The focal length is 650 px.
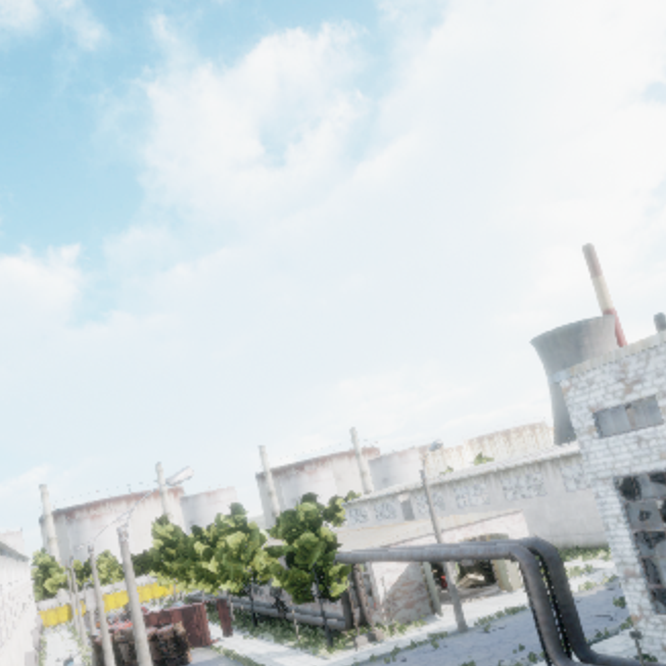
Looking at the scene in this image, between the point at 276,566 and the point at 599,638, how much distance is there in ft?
57.1

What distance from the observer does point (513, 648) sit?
29.6m

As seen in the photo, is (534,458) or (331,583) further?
(534,458)

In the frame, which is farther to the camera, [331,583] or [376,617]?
[376,617]

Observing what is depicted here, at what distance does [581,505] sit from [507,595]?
15625mm

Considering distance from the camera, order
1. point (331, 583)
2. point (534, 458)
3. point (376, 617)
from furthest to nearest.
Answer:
point (534, 458), point (376, 617), point (331, 583)

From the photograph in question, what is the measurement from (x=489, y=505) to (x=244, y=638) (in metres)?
29.5

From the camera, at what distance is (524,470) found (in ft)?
198

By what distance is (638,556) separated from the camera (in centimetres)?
2452

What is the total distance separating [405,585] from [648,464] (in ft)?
72.0

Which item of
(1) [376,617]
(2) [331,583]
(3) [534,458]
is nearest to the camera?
(2) [331,583]

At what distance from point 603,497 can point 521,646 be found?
344 inches

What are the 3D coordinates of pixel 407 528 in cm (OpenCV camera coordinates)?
(505, 1381, 4453)

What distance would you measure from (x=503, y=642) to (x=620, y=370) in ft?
49.9

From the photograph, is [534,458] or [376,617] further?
[534,458]

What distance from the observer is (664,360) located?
75.5ft

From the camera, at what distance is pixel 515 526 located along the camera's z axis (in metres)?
46.0

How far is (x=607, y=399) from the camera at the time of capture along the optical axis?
82.6 ft

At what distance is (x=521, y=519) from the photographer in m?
46.4

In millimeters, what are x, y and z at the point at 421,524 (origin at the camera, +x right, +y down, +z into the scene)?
(5972, 13391, 44173)

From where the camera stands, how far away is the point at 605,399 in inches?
995

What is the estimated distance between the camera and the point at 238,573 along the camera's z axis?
4886cm

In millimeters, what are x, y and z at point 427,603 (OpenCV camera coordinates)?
(6087, 17859, 41383)
